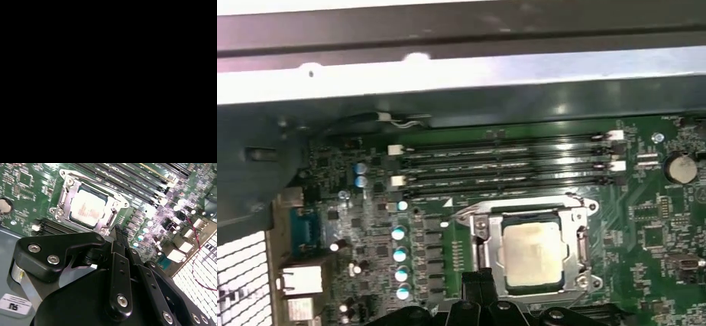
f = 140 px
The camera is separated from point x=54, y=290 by 6.8 cm.
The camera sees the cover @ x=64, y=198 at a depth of 18.7 cm.
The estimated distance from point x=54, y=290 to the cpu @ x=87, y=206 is 14.4 cm.
